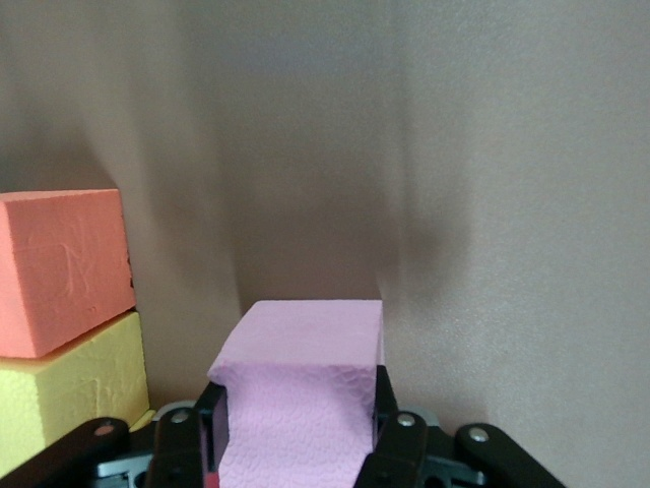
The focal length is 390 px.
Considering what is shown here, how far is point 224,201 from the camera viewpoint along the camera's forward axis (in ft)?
0.602

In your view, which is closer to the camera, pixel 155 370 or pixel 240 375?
pixel 240 375

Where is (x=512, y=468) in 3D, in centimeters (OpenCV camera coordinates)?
(4.4, 5.3, 9.3)

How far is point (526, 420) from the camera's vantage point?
179 mm

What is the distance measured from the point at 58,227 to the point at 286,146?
10.0 cm

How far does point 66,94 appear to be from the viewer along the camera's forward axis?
187 millimetres

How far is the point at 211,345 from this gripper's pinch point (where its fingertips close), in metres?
0.064

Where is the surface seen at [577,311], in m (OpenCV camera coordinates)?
(0.104, 0.026, 0.163)

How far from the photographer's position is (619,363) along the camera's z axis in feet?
0.540

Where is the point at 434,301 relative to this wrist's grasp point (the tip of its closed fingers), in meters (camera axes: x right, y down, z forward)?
(0.057, -0.039, 0.010)

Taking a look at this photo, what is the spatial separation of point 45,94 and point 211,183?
3.73 inches

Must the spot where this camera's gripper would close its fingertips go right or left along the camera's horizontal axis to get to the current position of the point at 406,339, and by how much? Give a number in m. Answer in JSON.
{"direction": "right", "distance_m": 0.046}

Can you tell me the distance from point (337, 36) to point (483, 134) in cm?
7.1

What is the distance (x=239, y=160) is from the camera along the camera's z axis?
177 mm

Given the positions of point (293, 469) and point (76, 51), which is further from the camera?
point (76, 51)

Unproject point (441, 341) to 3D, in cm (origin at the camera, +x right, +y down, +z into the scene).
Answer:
(5.1, 4.2, 17.8)

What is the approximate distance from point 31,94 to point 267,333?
167 mm

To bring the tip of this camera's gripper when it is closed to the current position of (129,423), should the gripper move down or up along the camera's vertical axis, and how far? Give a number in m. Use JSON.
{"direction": "down", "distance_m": 0.030}

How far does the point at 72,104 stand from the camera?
188mm

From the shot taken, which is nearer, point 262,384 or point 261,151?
point 262,384

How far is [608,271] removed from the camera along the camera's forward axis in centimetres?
15.7

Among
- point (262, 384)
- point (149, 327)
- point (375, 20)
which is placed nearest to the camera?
point (262, 384)

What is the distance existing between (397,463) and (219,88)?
0.158 meters

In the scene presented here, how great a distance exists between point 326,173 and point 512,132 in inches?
2.99

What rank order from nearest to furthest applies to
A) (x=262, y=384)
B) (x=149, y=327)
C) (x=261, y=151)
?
(x=262, y=384)
(x=261, y=151)
(x=149, y=327)

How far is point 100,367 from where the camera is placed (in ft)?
0.603

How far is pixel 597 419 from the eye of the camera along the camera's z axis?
0.172 metres
